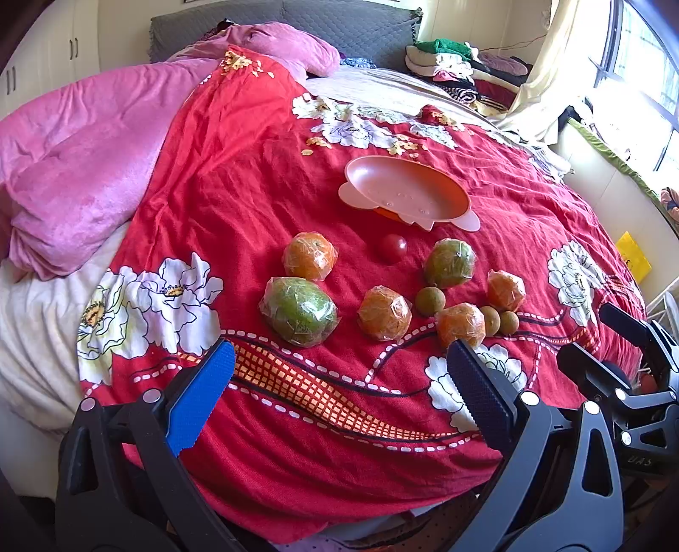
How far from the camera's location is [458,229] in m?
0.252

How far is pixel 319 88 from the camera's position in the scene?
2.410 ft

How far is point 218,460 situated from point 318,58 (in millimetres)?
1175

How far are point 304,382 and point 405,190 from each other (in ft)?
0.858

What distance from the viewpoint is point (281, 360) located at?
0.168m

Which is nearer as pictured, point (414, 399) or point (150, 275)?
point (414, 399)

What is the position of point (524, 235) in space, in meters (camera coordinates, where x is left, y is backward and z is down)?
(-0.241, -0.276, -0.047)

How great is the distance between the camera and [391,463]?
0.141 meters

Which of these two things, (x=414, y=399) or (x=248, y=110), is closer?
(x=414, y=399)

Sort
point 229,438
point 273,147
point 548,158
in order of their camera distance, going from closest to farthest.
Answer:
point 229,438
point 273,147
point 548,158

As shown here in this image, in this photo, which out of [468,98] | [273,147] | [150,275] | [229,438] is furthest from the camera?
[468,98]

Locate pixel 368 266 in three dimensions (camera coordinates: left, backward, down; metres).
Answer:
(-0.026, -0.235, -0.005)

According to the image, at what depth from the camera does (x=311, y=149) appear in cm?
35.4

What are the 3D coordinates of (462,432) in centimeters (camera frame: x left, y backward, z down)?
(-9.1, -15.1, 11.9)

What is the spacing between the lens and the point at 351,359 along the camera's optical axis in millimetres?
180

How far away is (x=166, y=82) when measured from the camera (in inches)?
10.41

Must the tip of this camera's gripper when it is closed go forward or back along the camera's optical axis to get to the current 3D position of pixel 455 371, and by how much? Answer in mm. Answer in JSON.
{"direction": "back", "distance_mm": 31}

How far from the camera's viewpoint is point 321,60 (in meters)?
0.800

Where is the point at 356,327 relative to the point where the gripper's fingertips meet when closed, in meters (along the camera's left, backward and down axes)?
(-0.014, -0.066, 0.007)

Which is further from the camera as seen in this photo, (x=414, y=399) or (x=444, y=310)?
(x=444, y=310)

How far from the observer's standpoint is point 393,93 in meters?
0.826

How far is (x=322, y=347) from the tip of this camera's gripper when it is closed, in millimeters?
57

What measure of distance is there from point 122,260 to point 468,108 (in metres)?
1.214

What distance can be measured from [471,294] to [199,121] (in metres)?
0.404

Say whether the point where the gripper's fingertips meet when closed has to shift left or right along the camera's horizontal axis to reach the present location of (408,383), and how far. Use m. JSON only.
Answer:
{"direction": "right", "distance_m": 0.049}

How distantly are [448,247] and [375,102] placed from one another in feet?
2.222

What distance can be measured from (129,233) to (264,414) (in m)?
0.257
